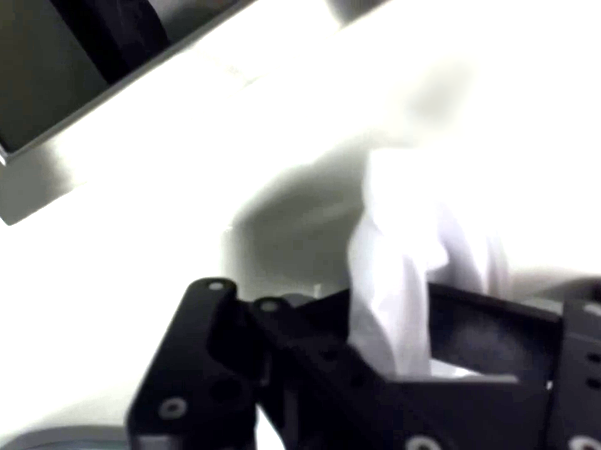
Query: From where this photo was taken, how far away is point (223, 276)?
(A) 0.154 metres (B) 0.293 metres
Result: (A)
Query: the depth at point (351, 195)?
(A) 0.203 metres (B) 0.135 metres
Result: (B)
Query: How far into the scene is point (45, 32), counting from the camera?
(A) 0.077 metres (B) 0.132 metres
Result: (B)
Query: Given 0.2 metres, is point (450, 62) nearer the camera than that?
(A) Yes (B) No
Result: (A)
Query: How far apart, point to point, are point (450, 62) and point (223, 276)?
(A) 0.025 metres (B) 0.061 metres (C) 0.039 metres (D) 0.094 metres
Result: (D)
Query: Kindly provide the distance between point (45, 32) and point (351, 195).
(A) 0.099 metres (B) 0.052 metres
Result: (A)
